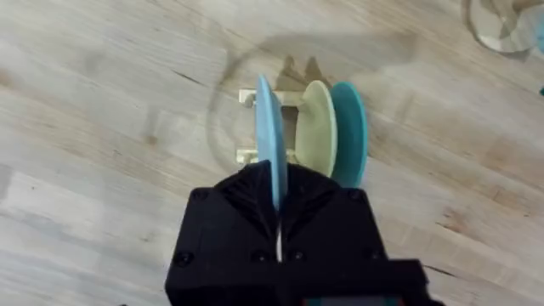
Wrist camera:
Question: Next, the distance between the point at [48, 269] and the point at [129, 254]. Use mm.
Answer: 107 millimetres

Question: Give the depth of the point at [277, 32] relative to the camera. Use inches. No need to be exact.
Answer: 13 inches

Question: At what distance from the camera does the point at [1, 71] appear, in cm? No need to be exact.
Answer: 34 centimetres

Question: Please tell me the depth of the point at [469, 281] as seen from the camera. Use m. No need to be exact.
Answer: 0.42 metres

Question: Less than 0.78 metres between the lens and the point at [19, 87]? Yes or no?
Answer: yes

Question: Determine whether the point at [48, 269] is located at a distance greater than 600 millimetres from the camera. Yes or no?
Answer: no

